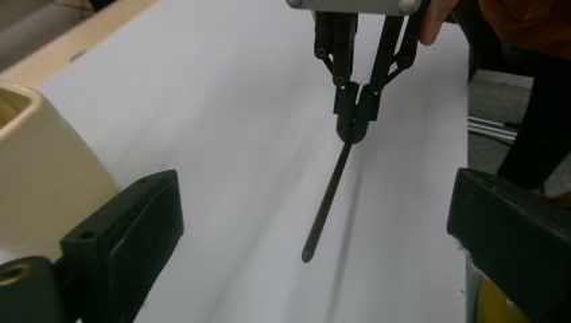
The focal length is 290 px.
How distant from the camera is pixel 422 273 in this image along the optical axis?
22.5cm

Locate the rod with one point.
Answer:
(326, 202)

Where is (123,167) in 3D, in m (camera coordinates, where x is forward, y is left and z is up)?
(0.282, 0.158, -0.006)

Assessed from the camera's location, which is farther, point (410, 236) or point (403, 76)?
point (403, 76)

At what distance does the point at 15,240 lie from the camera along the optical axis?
0.19m

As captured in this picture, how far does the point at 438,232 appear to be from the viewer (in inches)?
9.68

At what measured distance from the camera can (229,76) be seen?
367mm

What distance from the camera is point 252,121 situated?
1.051ft

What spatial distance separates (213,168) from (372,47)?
27.8 centimetres

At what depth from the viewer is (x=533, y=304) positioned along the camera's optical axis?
2.55 inches

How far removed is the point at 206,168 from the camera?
28.2 cm

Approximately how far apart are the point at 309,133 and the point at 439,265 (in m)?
0.17

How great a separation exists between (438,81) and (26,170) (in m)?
0.41

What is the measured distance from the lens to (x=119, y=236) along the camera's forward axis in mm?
62

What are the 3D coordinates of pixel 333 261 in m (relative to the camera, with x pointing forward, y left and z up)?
(0.230, -0.037, -0.079)

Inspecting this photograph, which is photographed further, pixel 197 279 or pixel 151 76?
pixel 151 76

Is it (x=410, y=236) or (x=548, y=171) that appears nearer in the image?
(x=410, y=236)

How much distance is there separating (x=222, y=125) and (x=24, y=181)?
0.571 feet
